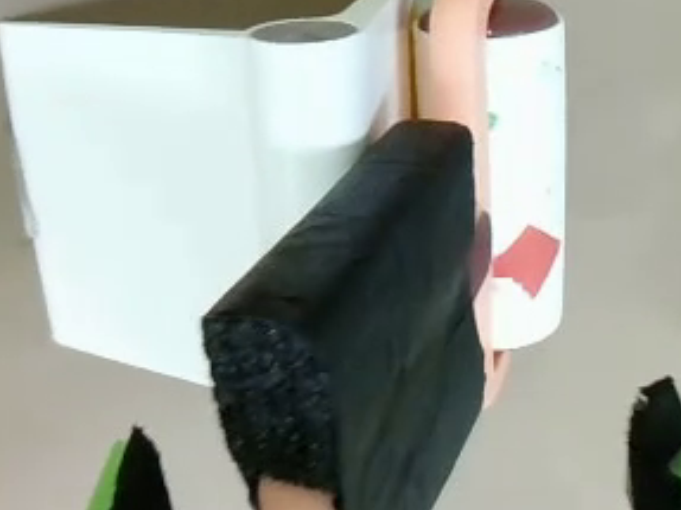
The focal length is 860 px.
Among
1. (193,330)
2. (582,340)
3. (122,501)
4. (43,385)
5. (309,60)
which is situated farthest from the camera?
(582,340)

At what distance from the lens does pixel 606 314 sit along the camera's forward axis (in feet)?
1.19

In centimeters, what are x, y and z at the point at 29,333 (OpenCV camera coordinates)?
(-9.8, 2.6, 26.2)

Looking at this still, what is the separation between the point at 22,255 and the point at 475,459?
0.700 ft

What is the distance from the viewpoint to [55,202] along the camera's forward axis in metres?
0.24

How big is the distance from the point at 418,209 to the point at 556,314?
0.428 feet

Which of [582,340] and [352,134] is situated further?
[582,340]

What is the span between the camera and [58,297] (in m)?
0.25

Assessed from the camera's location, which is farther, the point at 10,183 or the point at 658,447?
the point at 10,183

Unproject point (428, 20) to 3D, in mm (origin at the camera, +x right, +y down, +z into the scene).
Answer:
(21, -55, 196)

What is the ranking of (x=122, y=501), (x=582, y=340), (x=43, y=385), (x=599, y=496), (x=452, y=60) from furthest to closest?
1. (x=599, y=496)
2. (x=582, y=340)
3. (x=43, y=385)
4. (x=452, y=60)
5. (x=122, y=501)

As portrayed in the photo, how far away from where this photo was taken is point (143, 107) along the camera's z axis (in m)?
0.21

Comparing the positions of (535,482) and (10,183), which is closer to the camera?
(10,183)

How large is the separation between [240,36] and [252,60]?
0.02 m

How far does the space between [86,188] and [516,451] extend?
235mm

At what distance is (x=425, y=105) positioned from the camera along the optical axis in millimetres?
197

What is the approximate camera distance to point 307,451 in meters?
0.12

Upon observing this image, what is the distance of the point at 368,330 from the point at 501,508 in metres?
0.29

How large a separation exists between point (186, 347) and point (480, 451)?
0.18m

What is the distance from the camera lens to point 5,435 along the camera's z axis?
27.4 cm

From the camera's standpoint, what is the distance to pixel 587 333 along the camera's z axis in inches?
14.30

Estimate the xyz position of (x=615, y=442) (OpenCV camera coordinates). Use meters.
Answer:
(0.135, 0.094, 0.406)

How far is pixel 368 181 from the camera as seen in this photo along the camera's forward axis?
0.15 metres
